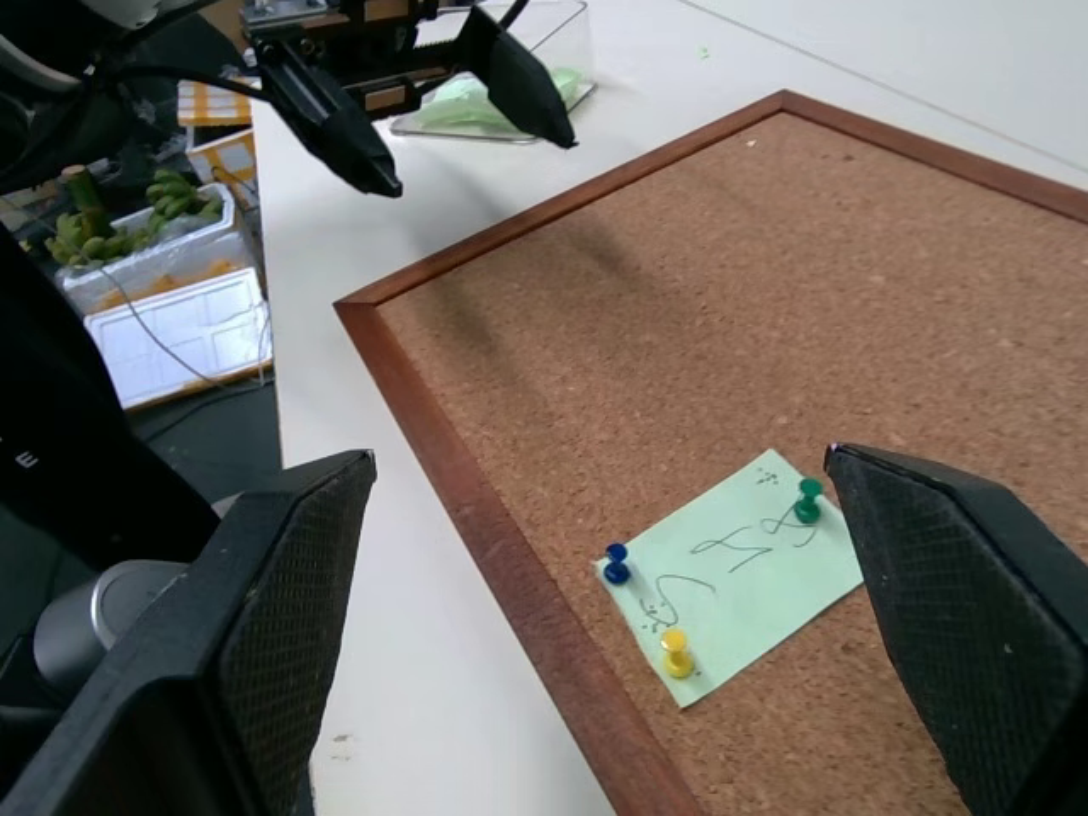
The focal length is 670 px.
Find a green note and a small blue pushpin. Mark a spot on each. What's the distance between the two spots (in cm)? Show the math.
Green note: at (731, 570), depth ≈ 19.7 cm
Small blue pushpin: at (617, 573), depth ≈ 20.1 cm
Gap in the image plane ≈ 3.3 cm
Depth gap = 20.1 - 19.7 = 0.4 cm
Straight-line distance = sqrt(gap in the image plane^2 + depth gap^2) = sqrt(3.3^2 + 0.4^2) = 3.3 cm
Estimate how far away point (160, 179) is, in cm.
163.0
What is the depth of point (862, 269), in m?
0.274
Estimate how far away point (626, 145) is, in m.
0.407
